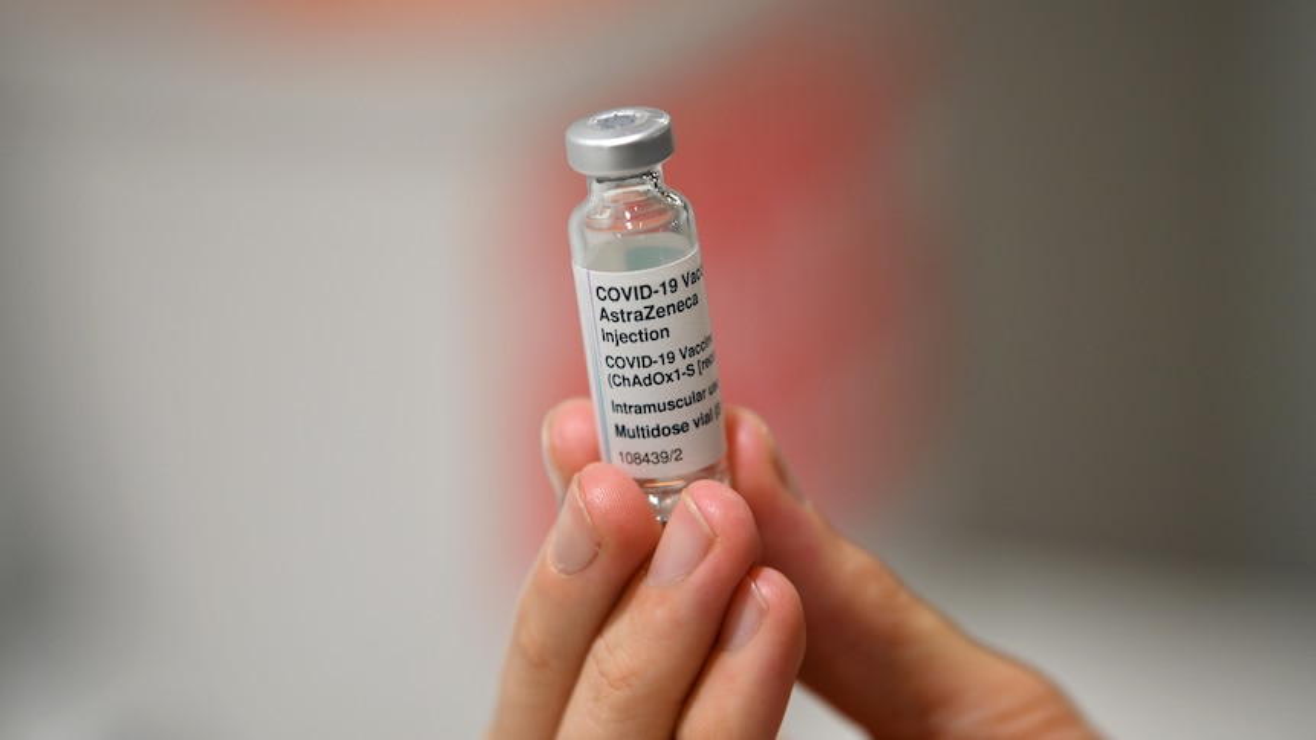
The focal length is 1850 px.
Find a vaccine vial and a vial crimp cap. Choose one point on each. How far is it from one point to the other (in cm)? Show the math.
Vaccine vial: at (643, 308), depth ≈ 22.7 cm
Vial crimp cap: at (620, 141), depth ≈ 22.1 cm
Gap in the image plane ≈ 2.0 cm
Depth gap = 22.7 - 22.1 = 0.6 cm
Straight-line distance = √(gap in the image plane² + depth gap²) = √(2.0² + 0.6²) = 2.1 cm
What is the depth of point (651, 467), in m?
0.24
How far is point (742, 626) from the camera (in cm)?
23.5
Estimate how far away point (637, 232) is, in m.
0.23
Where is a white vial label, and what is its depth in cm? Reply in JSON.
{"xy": [652, 366], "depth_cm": 23.0}
